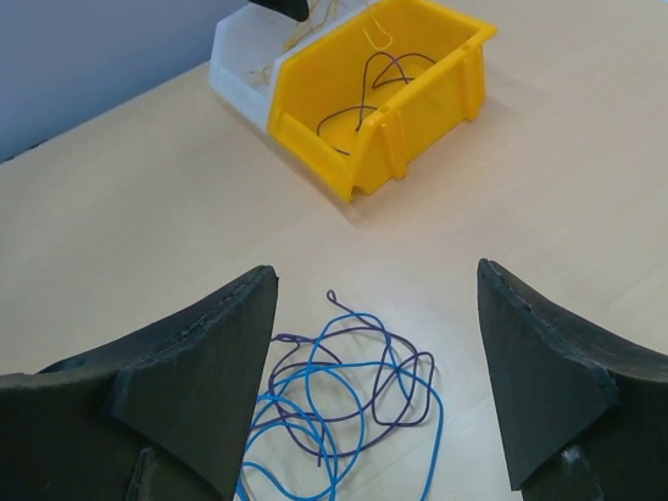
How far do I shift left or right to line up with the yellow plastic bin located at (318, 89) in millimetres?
left by 59
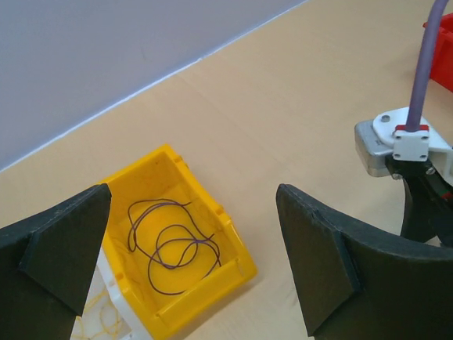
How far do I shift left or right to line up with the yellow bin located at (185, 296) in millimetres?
left by 12
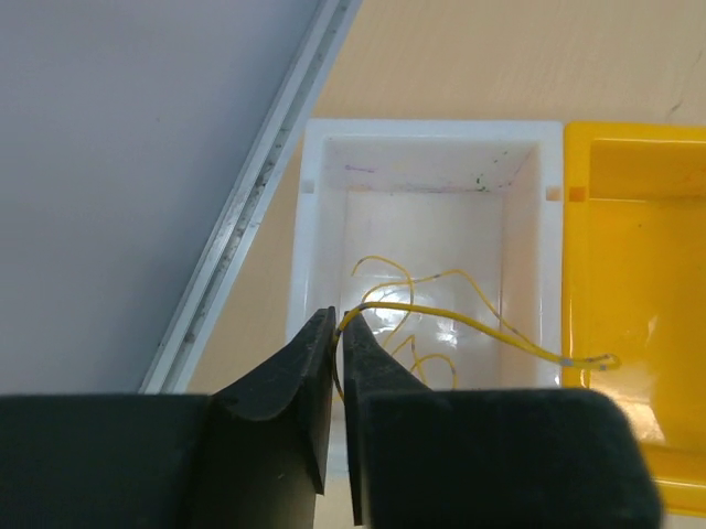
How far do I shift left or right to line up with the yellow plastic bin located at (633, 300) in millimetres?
right by 166
